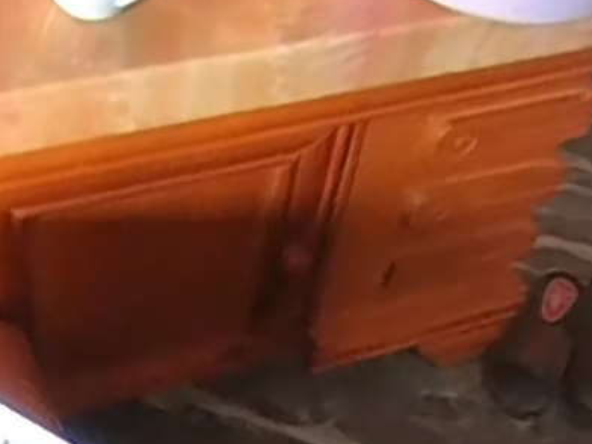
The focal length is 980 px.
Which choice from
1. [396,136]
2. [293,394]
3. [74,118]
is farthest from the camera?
[293,394]

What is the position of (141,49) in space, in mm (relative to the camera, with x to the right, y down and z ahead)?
(-105, -118, 658)

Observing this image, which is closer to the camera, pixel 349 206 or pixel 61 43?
pixel 61 43

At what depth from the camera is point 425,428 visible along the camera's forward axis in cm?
109.2

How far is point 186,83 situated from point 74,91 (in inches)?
3.10

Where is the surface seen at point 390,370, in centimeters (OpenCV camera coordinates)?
(10.4, 16.5, 111.1)

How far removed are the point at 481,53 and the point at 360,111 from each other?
0.329 ft

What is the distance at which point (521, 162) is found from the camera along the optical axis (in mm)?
998

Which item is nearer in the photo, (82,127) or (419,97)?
(82,127)

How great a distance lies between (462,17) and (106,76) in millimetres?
267

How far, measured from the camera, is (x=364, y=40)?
68.2 cm

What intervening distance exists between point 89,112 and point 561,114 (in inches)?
19.08

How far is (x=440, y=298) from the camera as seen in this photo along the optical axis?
104.8cm

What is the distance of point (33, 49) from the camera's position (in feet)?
2.098

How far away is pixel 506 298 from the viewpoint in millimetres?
1096

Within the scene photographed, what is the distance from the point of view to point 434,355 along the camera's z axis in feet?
3.620

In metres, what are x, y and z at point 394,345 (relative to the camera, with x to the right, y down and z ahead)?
(0.105, 0.131, 1.069)

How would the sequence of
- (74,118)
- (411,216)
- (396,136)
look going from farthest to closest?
(411,216), (396,136), (74,118)

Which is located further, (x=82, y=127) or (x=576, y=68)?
(x=576, y=68)

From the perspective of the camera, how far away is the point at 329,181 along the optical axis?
2.776ft

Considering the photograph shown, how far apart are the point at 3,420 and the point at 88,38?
0.842ft

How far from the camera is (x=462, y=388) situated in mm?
1137

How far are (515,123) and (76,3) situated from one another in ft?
1.474
